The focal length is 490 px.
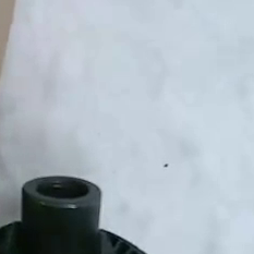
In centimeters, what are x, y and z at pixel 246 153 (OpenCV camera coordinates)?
(3.0, 0.7, 12.8)

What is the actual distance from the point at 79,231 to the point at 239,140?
4.7cm

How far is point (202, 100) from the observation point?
125 mm

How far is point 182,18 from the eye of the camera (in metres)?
0.122

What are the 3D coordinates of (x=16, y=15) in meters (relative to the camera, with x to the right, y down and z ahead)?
(-0.027, -0.027, 0.120)

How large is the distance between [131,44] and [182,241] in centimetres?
5.3

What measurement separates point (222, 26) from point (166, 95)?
0.021m

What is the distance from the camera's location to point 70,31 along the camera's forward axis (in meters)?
0.121

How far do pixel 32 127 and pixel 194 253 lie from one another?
0.180ft

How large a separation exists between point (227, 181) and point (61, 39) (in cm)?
5.5

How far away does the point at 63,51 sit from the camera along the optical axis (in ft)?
0.400

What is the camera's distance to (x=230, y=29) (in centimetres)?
12.3

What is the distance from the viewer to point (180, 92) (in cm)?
12.5

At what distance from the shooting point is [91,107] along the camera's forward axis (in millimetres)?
124

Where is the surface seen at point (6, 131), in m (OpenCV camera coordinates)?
(-0.031, 0.001, 0.124)

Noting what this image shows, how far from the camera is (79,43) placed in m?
0.122

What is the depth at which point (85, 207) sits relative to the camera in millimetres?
108

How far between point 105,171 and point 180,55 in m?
0.035
